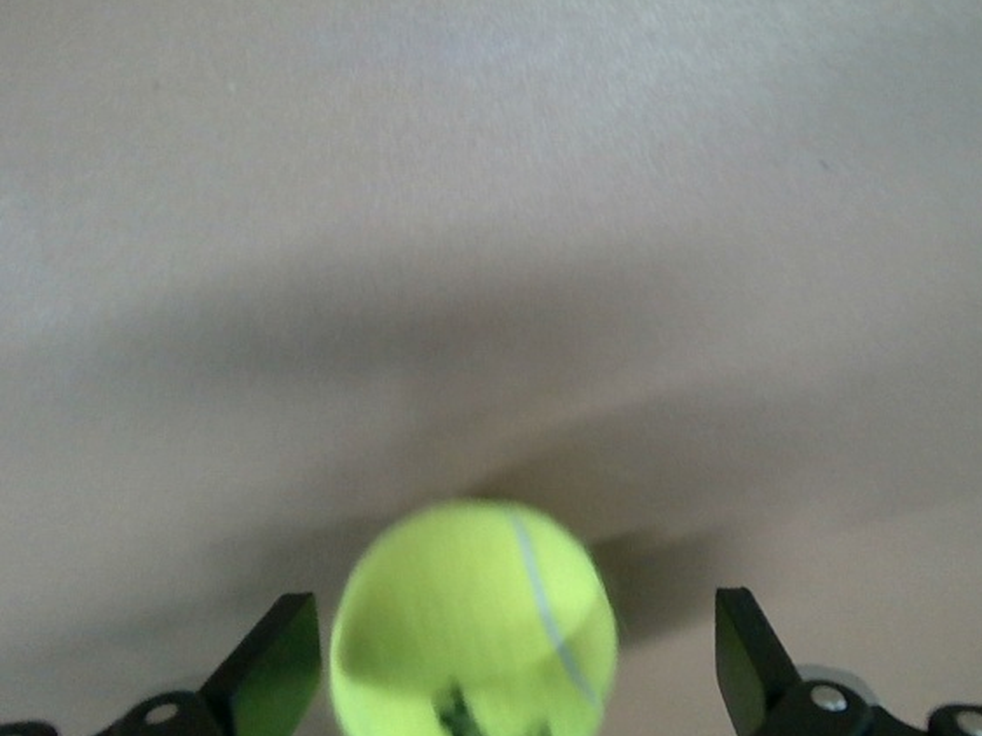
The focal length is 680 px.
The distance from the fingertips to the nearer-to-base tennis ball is 1.3 in.
